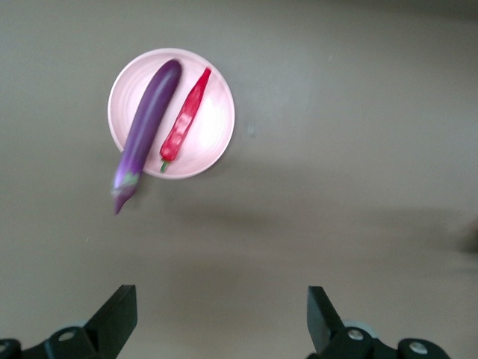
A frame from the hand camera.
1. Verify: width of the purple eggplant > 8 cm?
no
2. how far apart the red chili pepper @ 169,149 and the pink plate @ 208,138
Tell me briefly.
They're about 6.5 cm apart.
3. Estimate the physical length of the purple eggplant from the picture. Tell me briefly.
Around 23.4 cm long.
